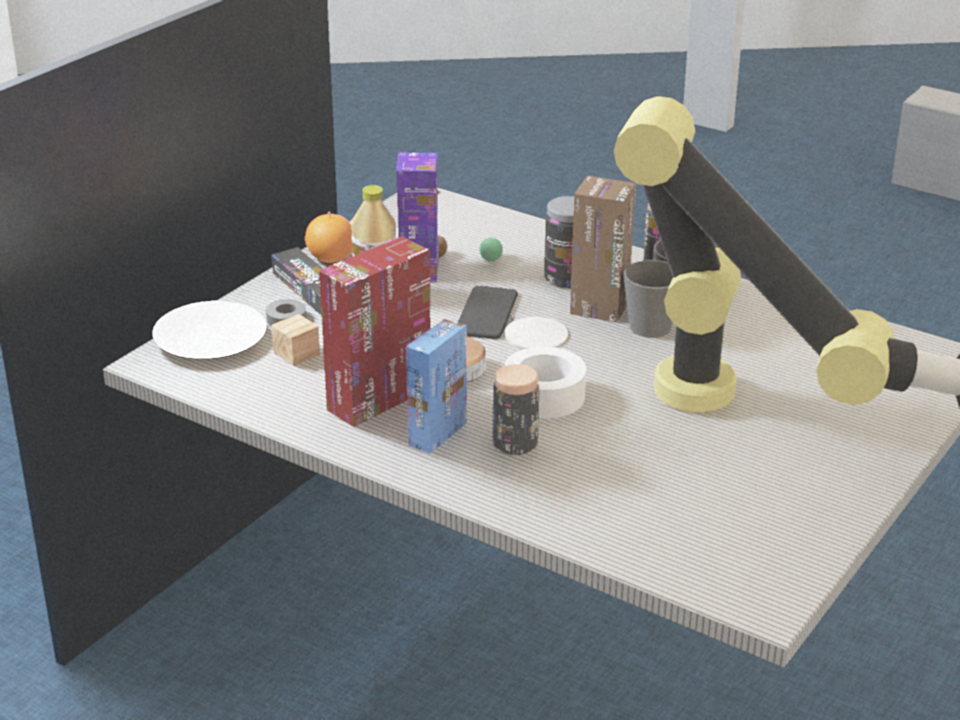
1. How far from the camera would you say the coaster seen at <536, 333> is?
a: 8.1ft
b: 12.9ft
a: 8.1ft
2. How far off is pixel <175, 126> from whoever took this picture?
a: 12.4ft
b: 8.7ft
b: 8.7ft
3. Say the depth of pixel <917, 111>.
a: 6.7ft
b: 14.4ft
b: 14.4ft
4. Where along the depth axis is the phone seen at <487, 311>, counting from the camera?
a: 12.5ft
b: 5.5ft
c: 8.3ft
c: 8.3ft
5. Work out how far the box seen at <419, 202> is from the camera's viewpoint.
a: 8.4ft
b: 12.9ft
a: 8.4ft
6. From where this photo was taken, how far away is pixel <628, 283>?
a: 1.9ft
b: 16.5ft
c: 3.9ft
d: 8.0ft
d: 8.0ft
